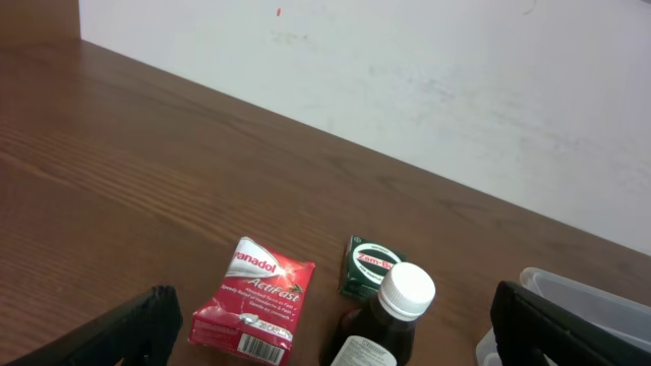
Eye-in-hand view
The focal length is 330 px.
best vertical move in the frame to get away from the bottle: up
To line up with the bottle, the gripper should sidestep right.
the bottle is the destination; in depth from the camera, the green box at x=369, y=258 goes closer
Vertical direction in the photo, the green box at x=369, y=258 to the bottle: down.
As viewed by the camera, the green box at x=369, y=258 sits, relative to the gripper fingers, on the right.
